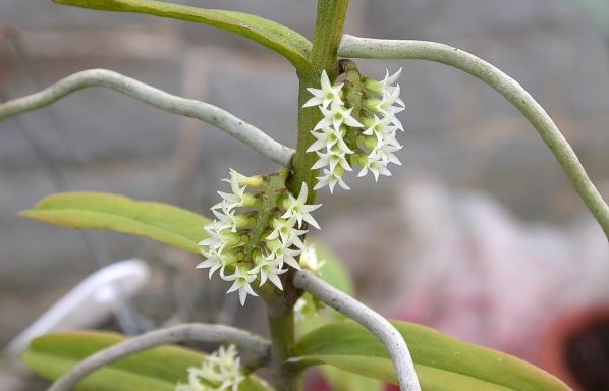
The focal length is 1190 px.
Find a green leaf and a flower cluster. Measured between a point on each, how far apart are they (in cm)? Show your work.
Green leaf: at (121, 217), depth ≈ 35.0 cm
Flower cluster: at (247, 247), depth ≈ 30.3 cm
Difference across the image ≈ 4.0 cm
Depth difference = 35.0 - 30.3 = 4.7 cm
Straight-line distance = √(difference across the image² + depth difference²) = √(4.0² + 4.7²) = 6.2 cm
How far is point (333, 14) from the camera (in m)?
0.29
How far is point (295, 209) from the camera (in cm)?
30.0
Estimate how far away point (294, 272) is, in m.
0.32
